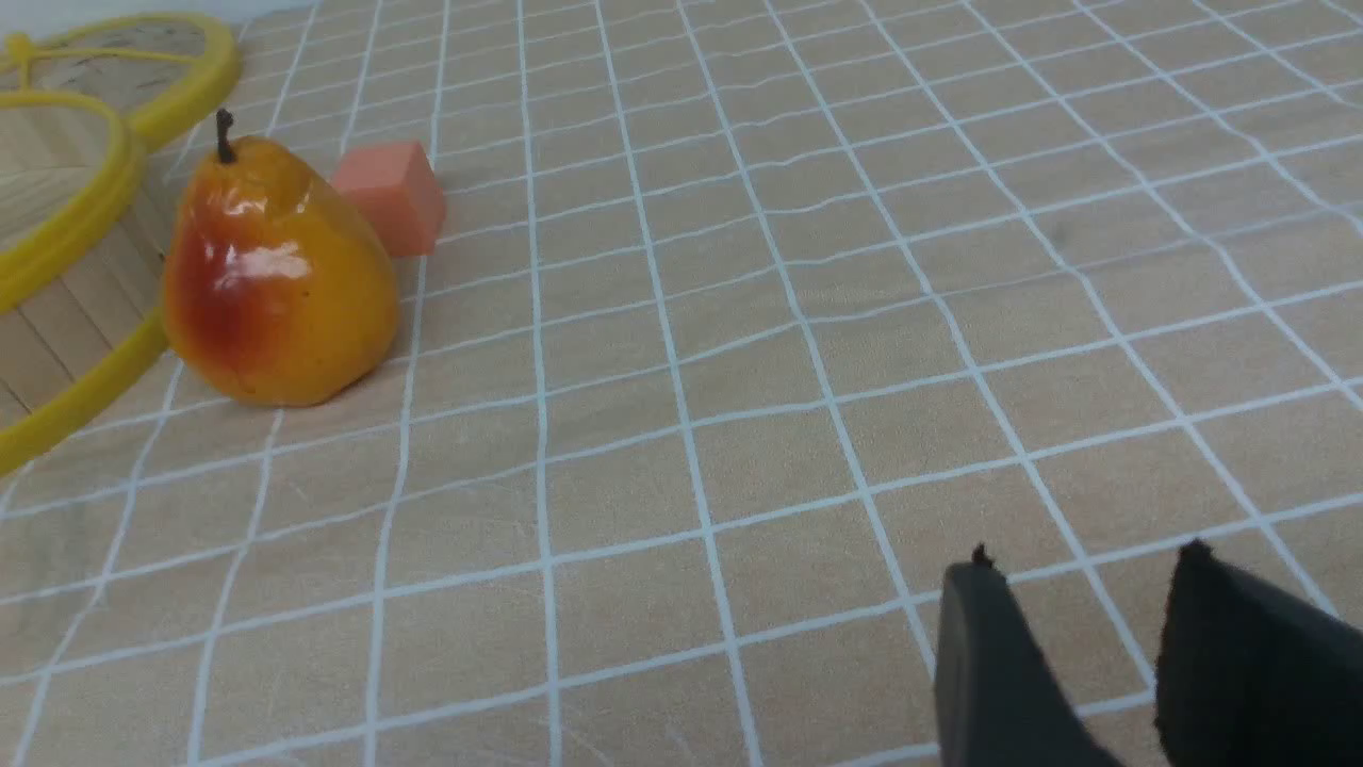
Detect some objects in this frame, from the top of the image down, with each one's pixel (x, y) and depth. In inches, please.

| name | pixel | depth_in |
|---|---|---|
| yellow rimmed basket | [163, 72] | 22.3 |
| pink block | [394, 185] | 15.6 |
| yellow rimmed basket | [84, 230] | 14.3 |
| red yellow pear | [277, 290] | 12.7 |

